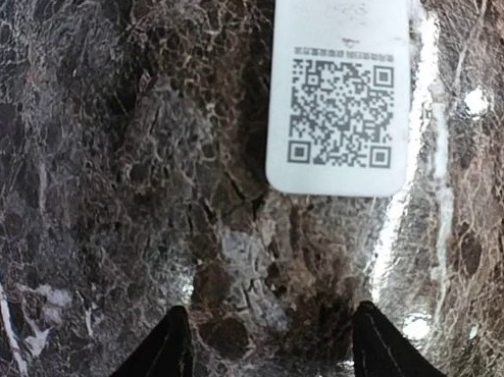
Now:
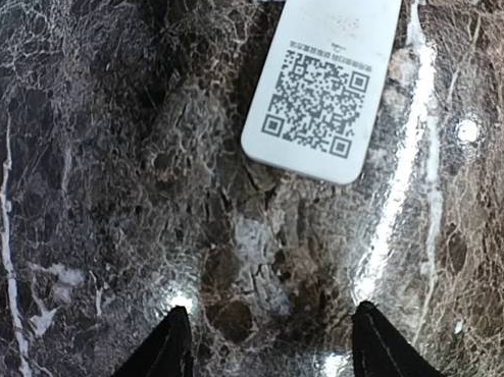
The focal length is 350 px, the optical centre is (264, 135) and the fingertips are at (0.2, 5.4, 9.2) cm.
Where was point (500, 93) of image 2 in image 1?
out of view
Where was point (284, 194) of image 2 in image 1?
[273, 201]
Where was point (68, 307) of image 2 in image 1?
[60, 327]
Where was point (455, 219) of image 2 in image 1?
[468, 218]
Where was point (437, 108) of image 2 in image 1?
[443, 94]
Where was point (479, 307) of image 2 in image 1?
[495, 309]
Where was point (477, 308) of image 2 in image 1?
[494, 311]
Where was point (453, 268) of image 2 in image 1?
[467, 271]
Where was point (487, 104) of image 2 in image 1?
[499, 85]
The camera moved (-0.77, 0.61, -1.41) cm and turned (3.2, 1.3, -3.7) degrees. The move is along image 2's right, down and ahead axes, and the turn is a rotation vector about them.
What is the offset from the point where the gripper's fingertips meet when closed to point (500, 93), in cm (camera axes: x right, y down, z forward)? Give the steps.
Match in image 1: out of view, so can't triangulate
Estimated depth ≈ 11.7 cm
Right of the camera ≈ 9.4 cm
Down from the camera ≈ -1.7 cm
From the fingertips = (right, down, depth) - fingertips = (9.4, -1.7, 11.7) - (0.2, 5.4, 9.2) = (9.2, -7.1, 2.5) cm
Between the fingers? no
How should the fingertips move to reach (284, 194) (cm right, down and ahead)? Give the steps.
Match in image 1: (273, 201)
Lens distortion: small
Corrected for the turn = (273, 201) rotated by (-3.2, -1.3, 3.7) degrees = (260, 222)
Disparity in y = 222 - 194 = 28 px
Pixels from centre = 222 - 135 = 87 px
Depth = (focal length * move down - pixels from centre * move ahead) / disparity = (350 * 0.61 - 87 * (-1.41)) / 28 = (213.5 - (-122.67)) / 28 = 336.17 / 28 = 12.0 cm
Right of the camera = (x - centre x) * depth / focal length = (284 - 264) * 12.0 / 350 = 0.7 cm
Down from the camera = (y - centre y) * depth / focal length = (194 - 135) * 12.0 / 350 = 2.0 cm
From the fingertips = (right, down, depth) - fingertips = (0.7, 2.0, 12.0) - (0.2, 5.4, 9.2) = (0.5, -3.4, 2.8) cm
Between the fingers? no
